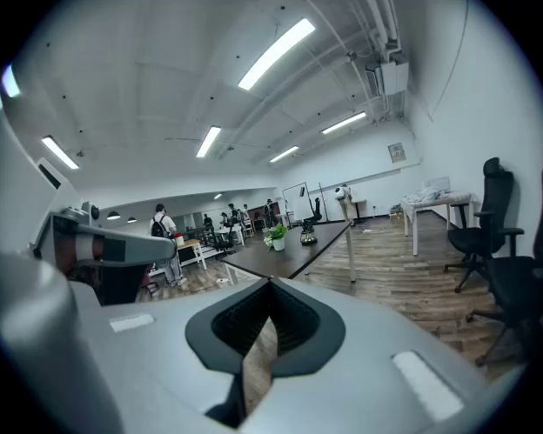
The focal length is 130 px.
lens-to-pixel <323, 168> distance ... 4.35 metres
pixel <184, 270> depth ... 3.04 metres
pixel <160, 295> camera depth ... 1.79 metres
